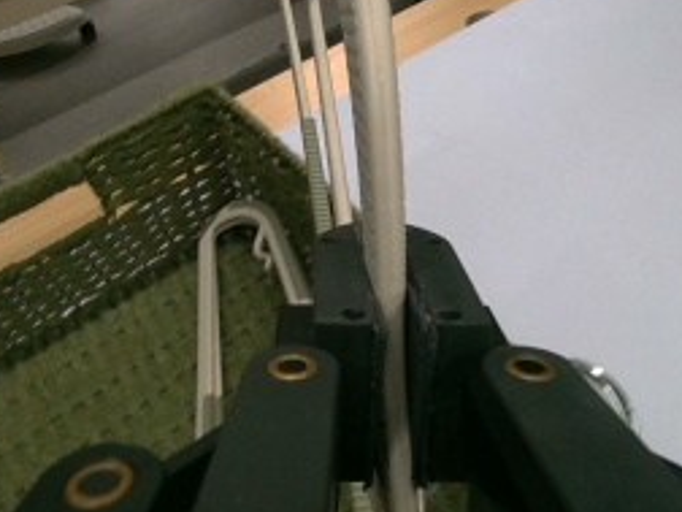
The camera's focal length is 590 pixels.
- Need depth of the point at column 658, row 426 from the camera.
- Looks like 32.5 cm.
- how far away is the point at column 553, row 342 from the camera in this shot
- Roughly 36.0 cm from the viewpoint.
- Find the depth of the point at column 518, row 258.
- About 40.3 cm.
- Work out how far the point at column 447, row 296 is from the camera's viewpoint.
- 8.6 cm or so.
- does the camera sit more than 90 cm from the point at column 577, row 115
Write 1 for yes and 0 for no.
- 0
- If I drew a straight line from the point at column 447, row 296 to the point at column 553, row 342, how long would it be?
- It comes to 30.0 cm.
